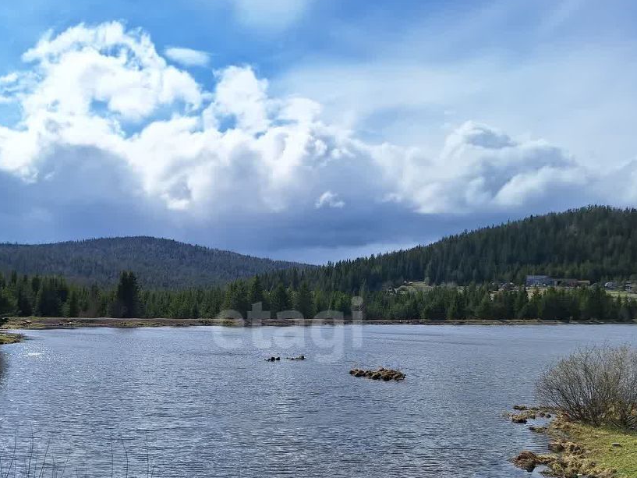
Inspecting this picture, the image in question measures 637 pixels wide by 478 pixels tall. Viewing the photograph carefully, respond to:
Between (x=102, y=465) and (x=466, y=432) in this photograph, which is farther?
(x=466, y=432)

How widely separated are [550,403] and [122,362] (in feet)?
158

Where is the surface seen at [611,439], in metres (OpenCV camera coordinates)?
(15.23, 10.44, 35.30)

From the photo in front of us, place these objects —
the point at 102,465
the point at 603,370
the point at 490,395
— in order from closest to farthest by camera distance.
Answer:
the point at 102,465, the point at 603,370, the point at 490,395

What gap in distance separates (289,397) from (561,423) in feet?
66.9

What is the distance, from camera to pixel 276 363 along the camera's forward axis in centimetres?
7842

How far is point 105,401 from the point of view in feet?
158

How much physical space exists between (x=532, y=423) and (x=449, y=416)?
5.26m

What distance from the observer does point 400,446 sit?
117 feet

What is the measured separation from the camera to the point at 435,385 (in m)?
60.4

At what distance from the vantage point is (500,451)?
34.6 m

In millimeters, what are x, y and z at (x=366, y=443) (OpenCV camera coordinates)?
(2595, 11065, 36098)

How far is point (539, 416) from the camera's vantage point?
44.7 meters

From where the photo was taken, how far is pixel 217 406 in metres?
46.8

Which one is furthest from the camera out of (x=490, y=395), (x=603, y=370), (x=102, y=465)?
(x=490, y=395)

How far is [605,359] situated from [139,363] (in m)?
52.1

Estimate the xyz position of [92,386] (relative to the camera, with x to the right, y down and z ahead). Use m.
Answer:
(-19.34, 12.61, 55.93)

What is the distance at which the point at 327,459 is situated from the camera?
32.3 meters

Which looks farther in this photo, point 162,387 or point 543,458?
point 162,387

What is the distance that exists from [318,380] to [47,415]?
89.7ft

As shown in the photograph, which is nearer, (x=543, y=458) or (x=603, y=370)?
(x=543, y=458)

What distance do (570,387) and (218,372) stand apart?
124ft

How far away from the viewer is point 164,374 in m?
64.9
